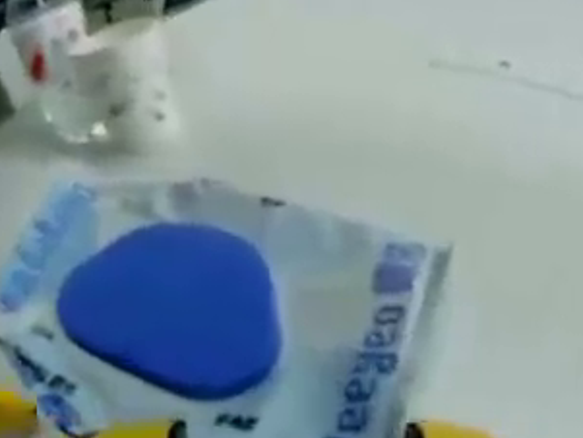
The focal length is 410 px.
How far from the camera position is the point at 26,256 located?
0.628 feet

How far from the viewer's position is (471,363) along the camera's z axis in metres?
0.132

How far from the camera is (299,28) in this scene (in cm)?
42.8

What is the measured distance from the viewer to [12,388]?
0.484 feet

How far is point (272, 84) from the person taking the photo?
0.322 meters

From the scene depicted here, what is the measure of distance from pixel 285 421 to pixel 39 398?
0.110m

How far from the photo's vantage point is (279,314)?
0.149m

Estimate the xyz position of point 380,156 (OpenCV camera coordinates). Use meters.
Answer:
(0.051, -0.036, 0.228)

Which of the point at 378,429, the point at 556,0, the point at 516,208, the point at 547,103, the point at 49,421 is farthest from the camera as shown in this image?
the point at 556,0

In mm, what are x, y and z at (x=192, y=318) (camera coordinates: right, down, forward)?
(-38, 38, 150)

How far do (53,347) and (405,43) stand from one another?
1.221 feet

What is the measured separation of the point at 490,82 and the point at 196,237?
0.252 m

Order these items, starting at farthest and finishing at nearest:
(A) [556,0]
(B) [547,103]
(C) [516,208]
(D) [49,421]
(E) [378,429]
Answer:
1. (A) [556,0]
2. (B) [547,103]
3. (C) [516,208]
4. (D) [49,421]
5. (E) [378,429]

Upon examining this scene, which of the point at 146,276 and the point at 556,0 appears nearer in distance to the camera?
the point at 146,276

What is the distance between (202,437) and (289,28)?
0.428m

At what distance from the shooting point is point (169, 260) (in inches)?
6.84

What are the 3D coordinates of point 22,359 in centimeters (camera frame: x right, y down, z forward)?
(-12.6, 6.4, 15.4)

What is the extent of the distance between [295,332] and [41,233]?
0.513 ft

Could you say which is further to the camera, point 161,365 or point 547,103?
point 547,103

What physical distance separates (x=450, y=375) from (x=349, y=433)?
0.156ft

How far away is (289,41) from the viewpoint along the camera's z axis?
397 millimetres

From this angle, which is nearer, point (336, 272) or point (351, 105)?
point (336, 272)

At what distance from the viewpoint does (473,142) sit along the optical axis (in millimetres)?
227
